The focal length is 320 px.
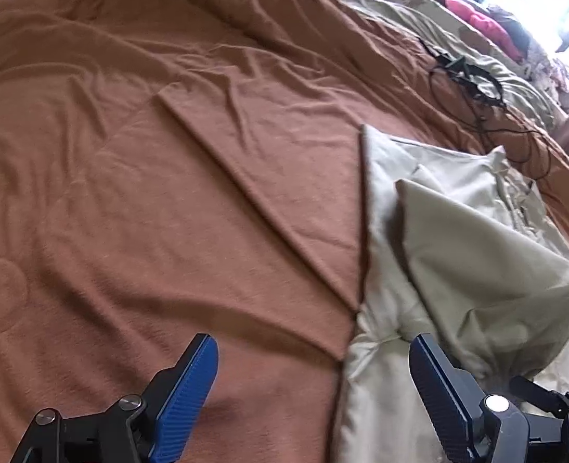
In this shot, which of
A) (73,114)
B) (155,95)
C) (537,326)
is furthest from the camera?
(155,95)

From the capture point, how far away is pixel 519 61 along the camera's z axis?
1133mm

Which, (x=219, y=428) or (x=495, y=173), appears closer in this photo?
(x=219, y=428)

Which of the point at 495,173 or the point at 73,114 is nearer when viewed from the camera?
the point at 73,114

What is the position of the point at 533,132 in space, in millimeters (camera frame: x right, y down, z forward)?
(625, -270, 603)

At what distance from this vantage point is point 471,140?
51.5 cm

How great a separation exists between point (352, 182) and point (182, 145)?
181 millimetres

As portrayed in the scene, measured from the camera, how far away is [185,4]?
441mm

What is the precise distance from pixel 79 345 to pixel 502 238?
1.061 feet

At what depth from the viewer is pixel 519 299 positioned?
8.55 inches

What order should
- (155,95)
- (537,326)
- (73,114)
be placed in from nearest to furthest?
(537,326)
(73,114)
(155,95)

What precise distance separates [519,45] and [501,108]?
1.11 m

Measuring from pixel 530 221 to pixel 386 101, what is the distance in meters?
0.36

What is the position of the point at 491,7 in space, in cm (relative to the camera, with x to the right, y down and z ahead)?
(109.6, -128.3, 115.7)

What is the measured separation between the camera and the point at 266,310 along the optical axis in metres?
0.21

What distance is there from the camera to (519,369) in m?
0.21

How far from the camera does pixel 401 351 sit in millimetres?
207

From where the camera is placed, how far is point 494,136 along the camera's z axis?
57.4 cm

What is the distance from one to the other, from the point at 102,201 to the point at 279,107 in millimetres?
248

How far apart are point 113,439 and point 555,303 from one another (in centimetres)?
31.9

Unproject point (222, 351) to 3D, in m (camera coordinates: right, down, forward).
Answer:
(-0.038, 0.071, 0.178)

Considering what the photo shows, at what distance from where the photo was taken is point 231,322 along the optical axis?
0.19 meters

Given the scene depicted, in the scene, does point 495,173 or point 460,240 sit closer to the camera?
point 460,240
